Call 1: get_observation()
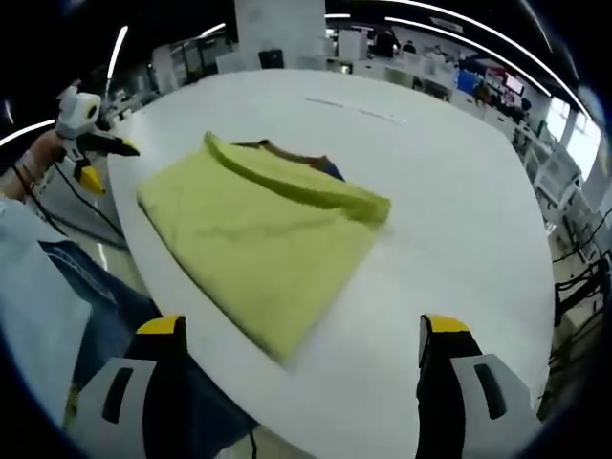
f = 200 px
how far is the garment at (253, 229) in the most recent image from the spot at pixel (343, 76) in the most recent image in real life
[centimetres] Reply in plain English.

My estimate is 103.3 cm.

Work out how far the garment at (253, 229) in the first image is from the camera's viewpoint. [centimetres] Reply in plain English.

Its depth is about 21.2 cm.

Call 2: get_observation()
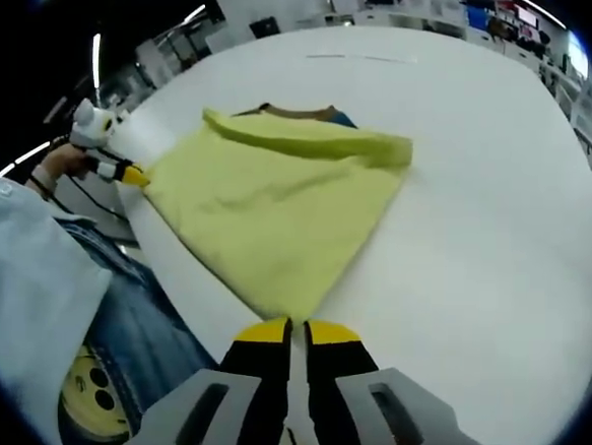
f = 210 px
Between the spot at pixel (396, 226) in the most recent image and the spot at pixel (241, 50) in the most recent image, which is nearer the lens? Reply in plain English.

Looks like the spot at pixel (396, 226) in the most recent image.

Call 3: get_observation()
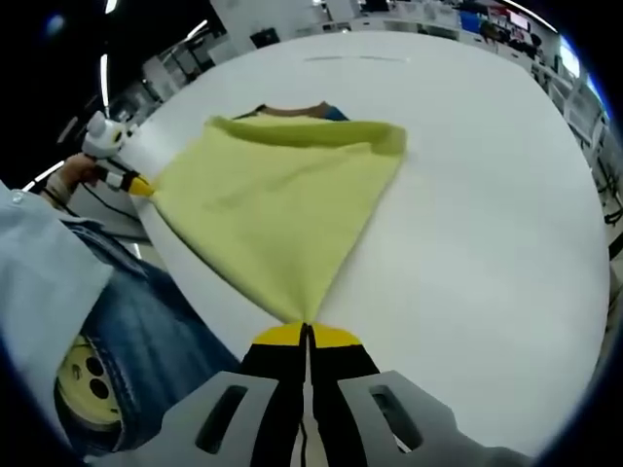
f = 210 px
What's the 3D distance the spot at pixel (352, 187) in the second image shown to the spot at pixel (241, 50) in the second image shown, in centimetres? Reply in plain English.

About 130.6 cm apart.

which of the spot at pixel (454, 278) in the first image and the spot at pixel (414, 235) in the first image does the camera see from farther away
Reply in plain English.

The spot at pixel (414, 235) in the first image is further.

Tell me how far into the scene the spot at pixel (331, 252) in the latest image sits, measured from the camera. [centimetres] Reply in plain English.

Estimated at 13.8 cm.

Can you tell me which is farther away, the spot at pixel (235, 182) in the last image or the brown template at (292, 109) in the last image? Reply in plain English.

The brown template at (292, 109) in the last image is further.

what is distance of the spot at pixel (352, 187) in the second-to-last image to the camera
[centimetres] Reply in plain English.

It's roughly 18.2 cm from the lens.

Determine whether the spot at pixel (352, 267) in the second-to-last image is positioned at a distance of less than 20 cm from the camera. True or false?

True.

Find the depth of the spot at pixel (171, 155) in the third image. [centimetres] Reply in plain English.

About 34.8 cm from the camera.

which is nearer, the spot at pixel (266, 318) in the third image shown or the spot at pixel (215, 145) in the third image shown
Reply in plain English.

The nearer one is the spot at pixel (266, 318) in the third image shown.

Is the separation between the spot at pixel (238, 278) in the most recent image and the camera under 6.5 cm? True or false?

False.

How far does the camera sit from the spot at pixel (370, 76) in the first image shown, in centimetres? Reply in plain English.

It's about 170.4 cm away.

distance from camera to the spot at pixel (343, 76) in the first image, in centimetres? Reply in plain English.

About 81.3 cm from the camera.

